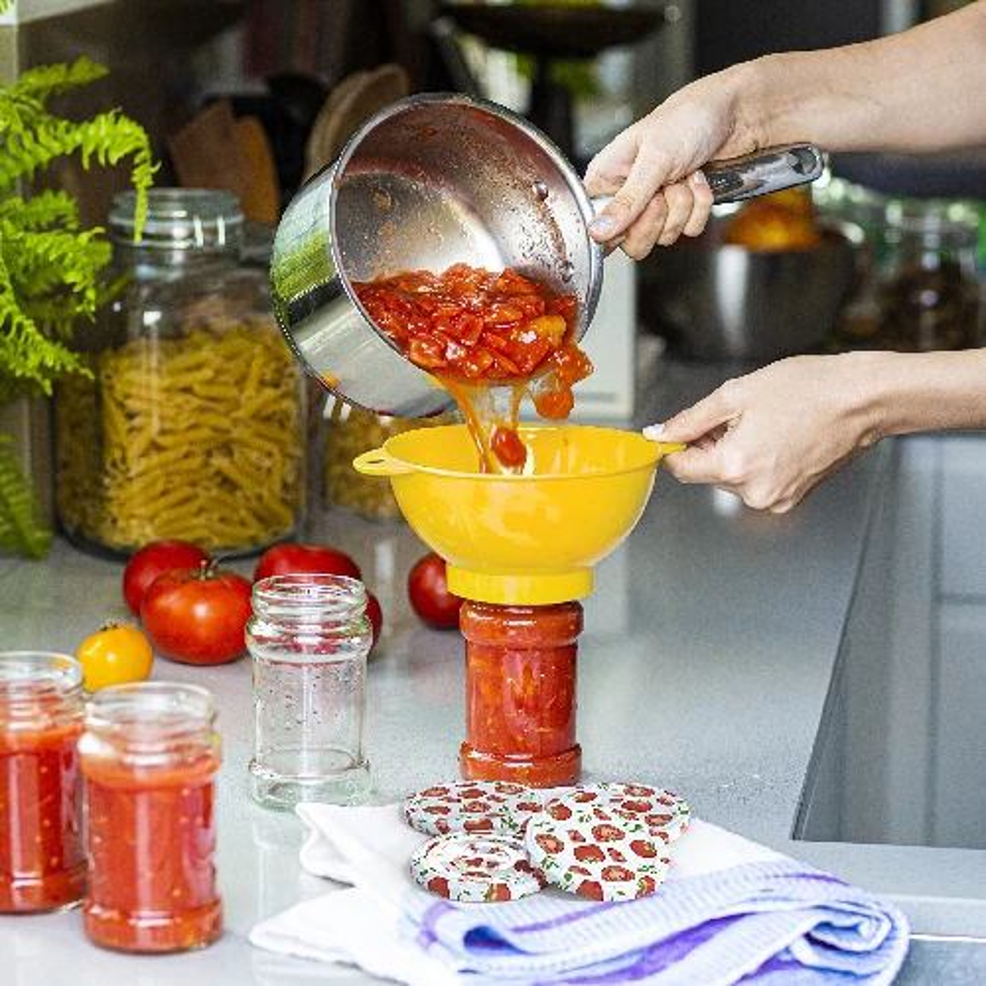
* **camera depth of the yellow plastic funnel (m):** 1.72
* **estimated depth of the tall glass storage jar at (182, 391) (m):** 2.25
* **closest to lens, the stainless steel pot or the white lid with tomato pattern at (472, 807):** white lid with tomato pattern
